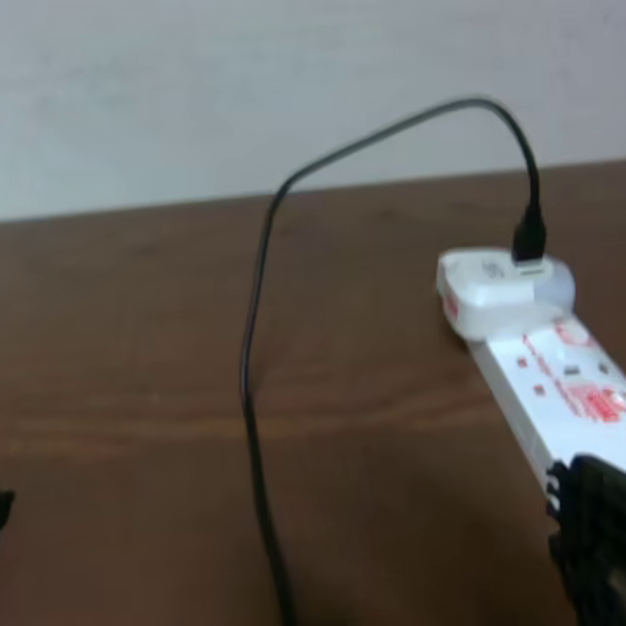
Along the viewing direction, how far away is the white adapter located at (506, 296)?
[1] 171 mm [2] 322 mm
2
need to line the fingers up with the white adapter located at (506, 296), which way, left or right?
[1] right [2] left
1
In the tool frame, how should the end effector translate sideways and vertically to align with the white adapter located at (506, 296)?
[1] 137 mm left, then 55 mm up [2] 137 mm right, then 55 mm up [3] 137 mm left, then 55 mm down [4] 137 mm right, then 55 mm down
4
